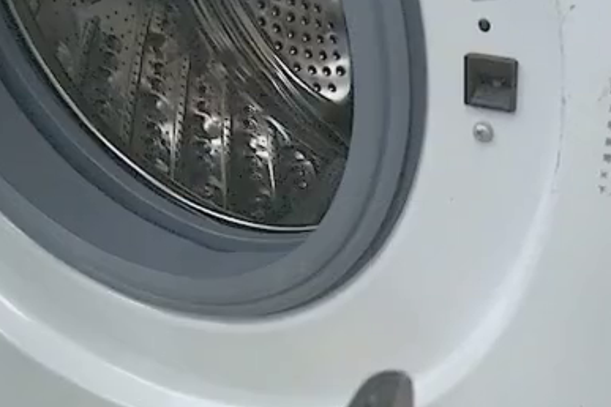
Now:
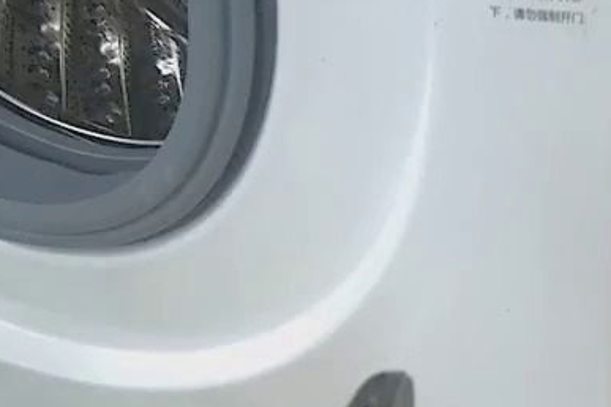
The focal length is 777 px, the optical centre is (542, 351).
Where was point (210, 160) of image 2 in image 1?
[340, 259]
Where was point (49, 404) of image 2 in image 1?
out of view
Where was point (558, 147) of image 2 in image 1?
out of view
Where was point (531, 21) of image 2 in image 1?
out of view
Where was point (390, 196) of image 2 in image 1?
[487, 306]
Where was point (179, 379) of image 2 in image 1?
out of view
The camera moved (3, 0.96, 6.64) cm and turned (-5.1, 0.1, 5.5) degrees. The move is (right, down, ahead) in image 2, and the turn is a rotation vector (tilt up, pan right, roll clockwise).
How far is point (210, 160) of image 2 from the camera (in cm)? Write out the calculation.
Same point in image 1: (340, 259)
Lens distortion: small
Without the rotation = (340, 259) rotated by (5.1, -0.1, -5.5) degrees = (324, 208)
Parallax in x = 324 - 210 = 114 px
Pixels from centre = 324 - 542 = -218 px
Depth = (focal length · move right - pixels from centre · move ahead) / parallax = (777 · 3 - (-218) · 6.64) / 114 = (2331 - (-1447.52)) / 114 = 3778.52 / 114 = 33.1 cm
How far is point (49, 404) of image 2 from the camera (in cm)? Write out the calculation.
Same point in image 1: out of view, so can't triangulate
Depth by eye ≈ 46.9 cm
